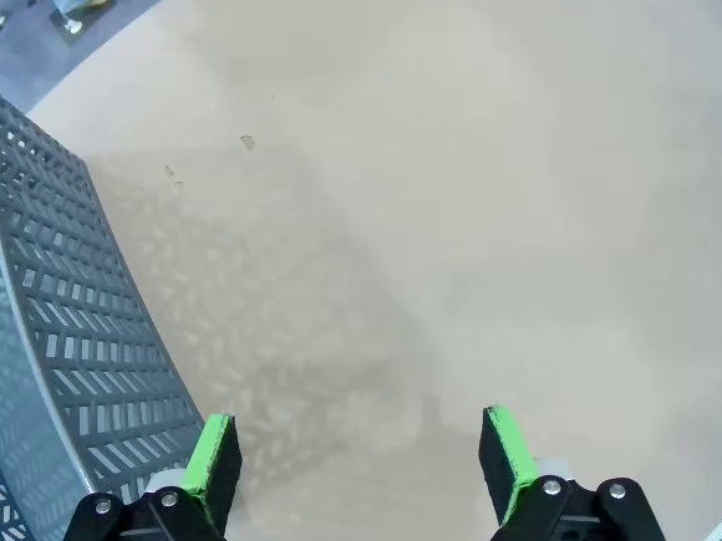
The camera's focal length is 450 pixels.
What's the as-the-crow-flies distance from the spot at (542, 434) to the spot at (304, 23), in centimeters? 31.6 cm.
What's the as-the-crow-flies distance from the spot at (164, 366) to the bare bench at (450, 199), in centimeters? 19.7 cm.
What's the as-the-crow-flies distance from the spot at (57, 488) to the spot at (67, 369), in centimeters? 17.8 cm.
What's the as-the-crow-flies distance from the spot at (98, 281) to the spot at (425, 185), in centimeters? 19.9 cm.
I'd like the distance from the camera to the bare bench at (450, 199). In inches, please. 10.2 in.
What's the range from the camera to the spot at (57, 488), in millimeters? 247 mm.
